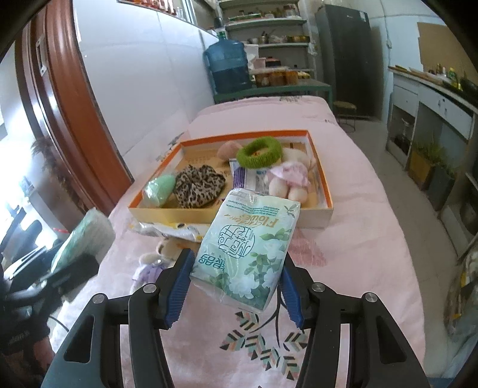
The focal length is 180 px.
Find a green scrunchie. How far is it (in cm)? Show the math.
Position in the image: (266, 159)
Opposite edges: (241, 166), (279, 142)
Apparent size = √((279 − 241)² + (166 − 142)²) = 45 px
Real size ≈ 6.8 cm
Depth = focal length × real size ÷ apparent size = 180 × 6.8 ÷ 45 = 27.2 cm
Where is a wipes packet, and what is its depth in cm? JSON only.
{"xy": [241, 255], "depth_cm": 10.6}
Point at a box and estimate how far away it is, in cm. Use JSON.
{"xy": [196, 152], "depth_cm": 42.1}
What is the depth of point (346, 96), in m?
1.607
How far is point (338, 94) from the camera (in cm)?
162.2
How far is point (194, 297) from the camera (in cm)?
18.0
